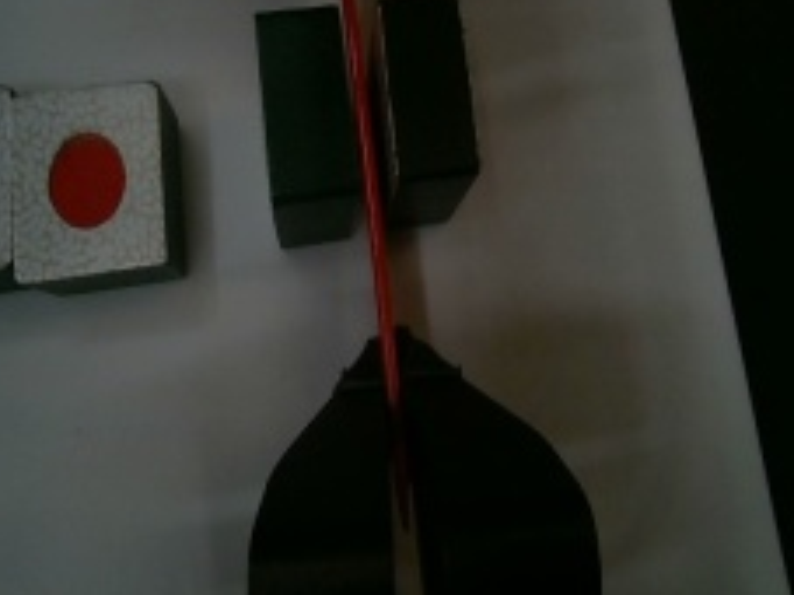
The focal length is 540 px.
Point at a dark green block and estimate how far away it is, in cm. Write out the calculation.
Pixel: (309, 134)
Opposite edges: (268, 130), (352, 123)
Size in pixels = sqrt((352 - 268)^2 + (130 - 123)^2) = 84 px
Actual size ≈ 1.8 cm
Distance = focal length * actual size / size in pixels = 540 * 1.8 / 84 = 11.6 cm
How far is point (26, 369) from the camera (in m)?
0.139
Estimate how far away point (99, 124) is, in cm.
12.3
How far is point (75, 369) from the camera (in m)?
0.140
